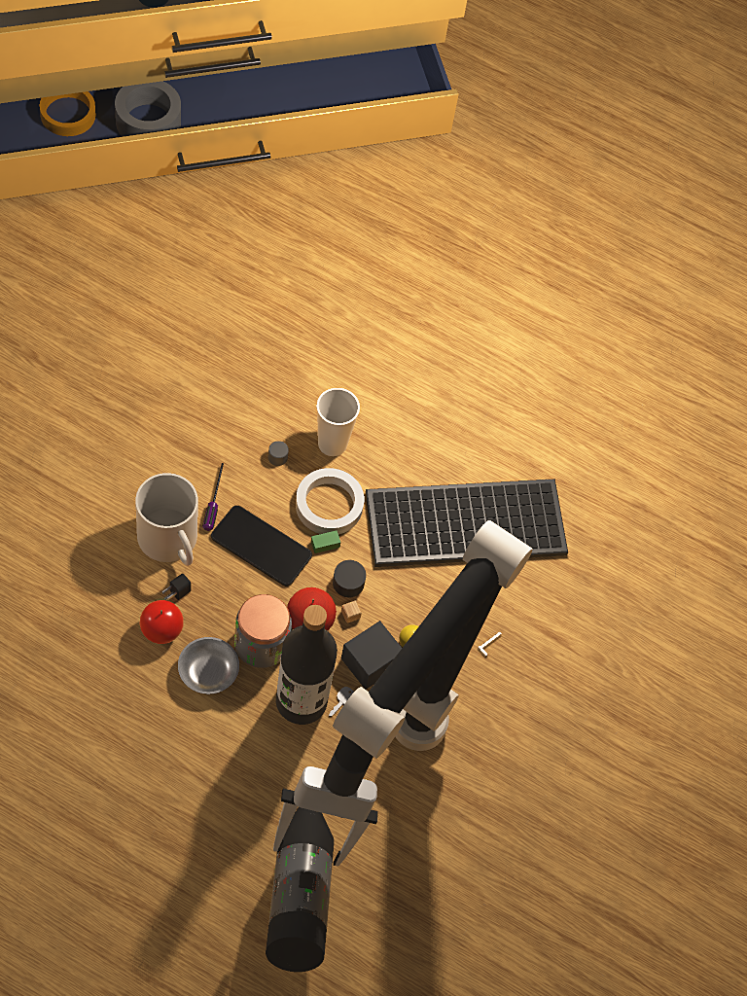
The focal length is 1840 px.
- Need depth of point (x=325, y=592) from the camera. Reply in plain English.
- 272 centimeters or so.
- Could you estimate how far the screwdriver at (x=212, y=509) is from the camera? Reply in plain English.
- Looks like 281 centimeters.
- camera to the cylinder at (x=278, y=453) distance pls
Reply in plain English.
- It's 285 centimeters away.
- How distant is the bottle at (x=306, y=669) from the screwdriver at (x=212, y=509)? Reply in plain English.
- Close to 40 centimeters.
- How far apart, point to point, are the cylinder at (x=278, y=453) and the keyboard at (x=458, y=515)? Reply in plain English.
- ~30 centimeters
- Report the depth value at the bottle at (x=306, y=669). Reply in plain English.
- 250 centimeters from the camera.
